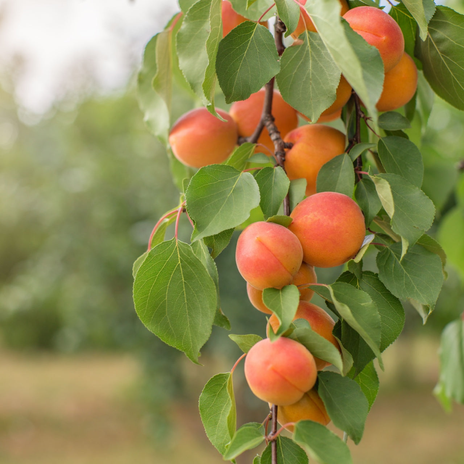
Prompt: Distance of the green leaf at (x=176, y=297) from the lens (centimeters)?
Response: 45.1 cm

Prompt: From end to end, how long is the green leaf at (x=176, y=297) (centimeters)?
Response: 8.0 cm

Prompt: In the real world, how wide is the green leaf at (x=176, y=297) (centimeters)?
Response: 5.3 cm

